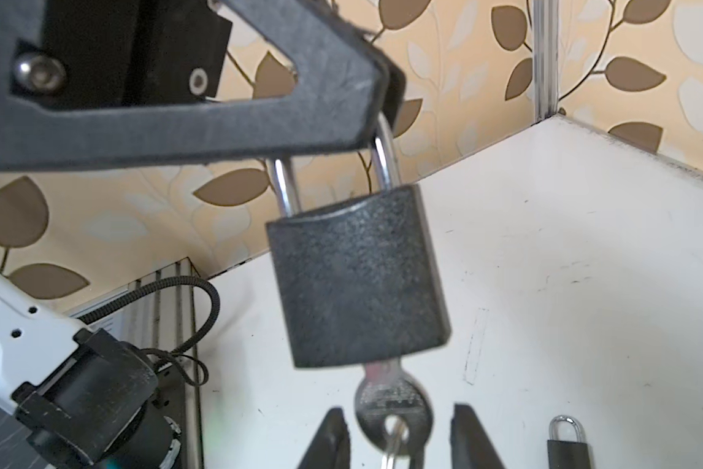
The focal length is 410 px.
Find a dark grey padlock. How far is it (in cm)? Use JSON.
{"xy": [364, 307], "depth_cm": 7.4}
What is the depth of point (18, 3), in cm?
7.3
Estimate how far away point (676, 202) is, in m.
0.556
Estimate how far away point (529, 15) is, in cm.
77.7
